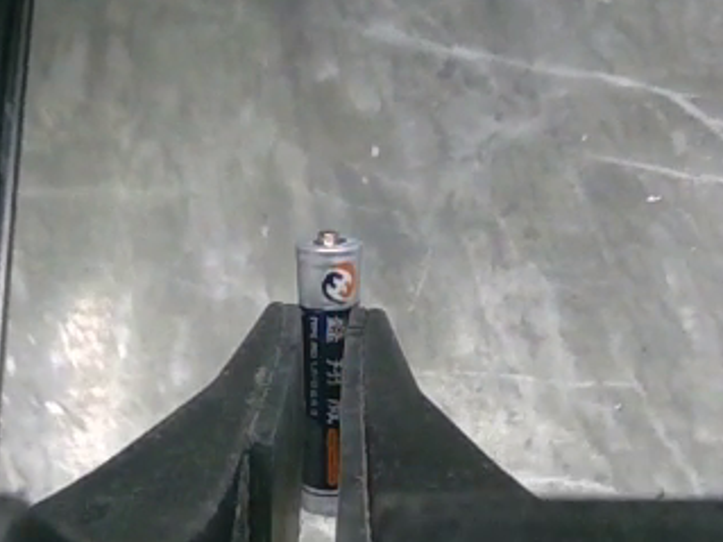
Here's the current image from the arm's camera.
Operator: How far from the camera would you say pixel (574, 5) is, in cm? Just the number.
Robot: 33.7
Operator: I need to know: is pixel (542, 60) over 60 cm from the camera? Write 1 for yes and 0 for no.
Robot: 0
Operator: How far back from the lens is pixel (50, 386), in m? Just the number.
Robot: 0.296
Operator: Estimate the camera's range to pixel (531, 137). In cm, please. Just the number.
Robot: 31.9
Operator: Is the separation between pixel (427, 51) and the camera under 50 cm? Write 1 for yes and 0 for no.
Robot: 1
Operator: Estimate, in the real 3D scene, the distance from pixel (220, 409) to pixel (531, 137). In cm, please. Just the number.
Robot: 23.5
